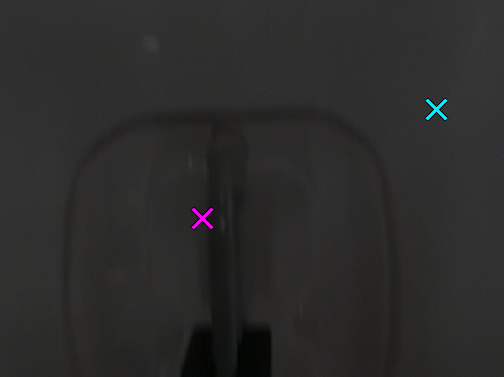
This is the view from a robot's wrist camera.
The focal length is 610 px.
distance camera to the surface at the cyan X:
15.8 centimetres
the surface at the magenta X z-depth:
16.5 centimetres
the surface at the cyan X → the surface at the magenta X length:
6.9 centimetres
